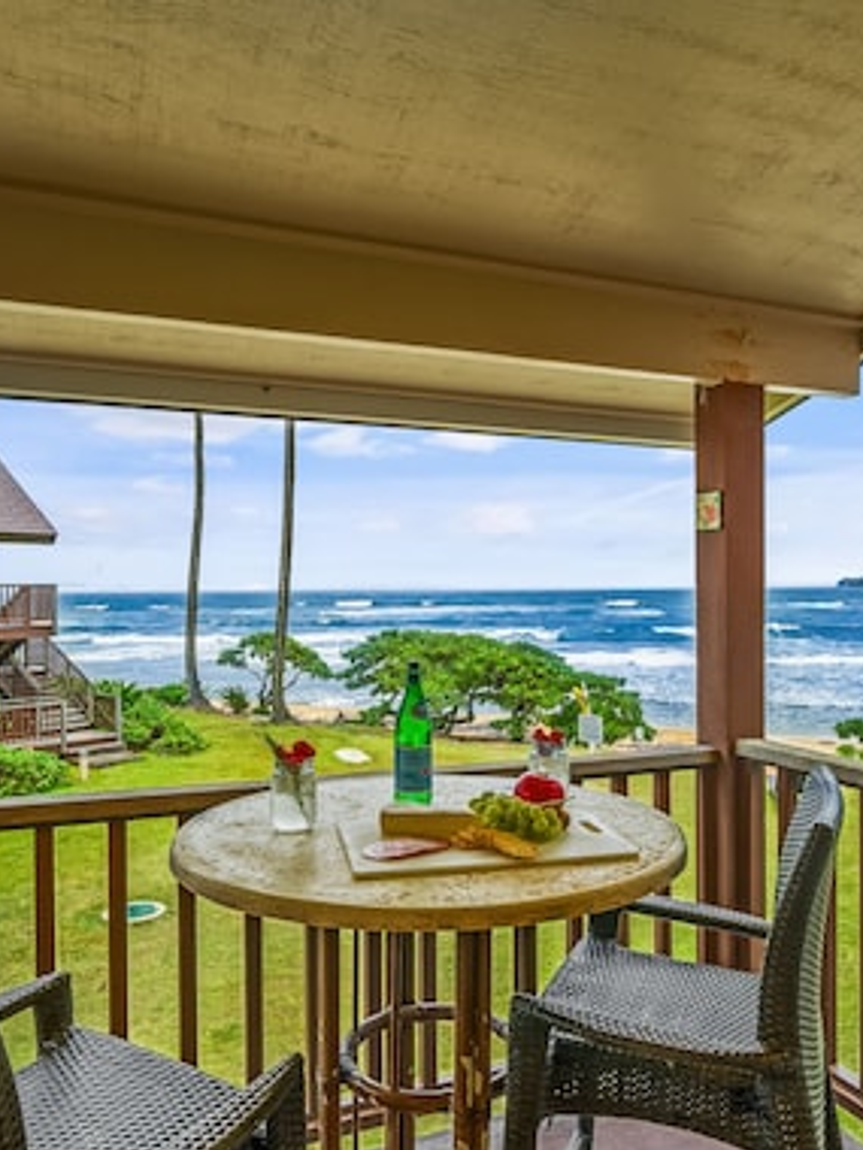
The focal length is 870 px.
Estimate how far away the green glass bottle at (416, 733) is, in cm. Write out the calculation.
Edges: (413, 662), (413, 805)
True span ≈ 30.2 cm
Span in pixels = 805 − 662 = 143 px
Depth = focal length × true span ÷ span in pixels = 870 × 30.2 ÷ 143 = 183.7 cm
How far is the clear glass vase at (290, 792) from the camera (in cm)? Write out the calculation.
Edges: (293, 764), (293, 834)
True span ≈ 13.8 cm
Span in pixels = 834 − 764 = 70 px
Depth = focal length × true span ÷ span in pixels = 870 × 13.8 ÷ 70 = 171.5 cm
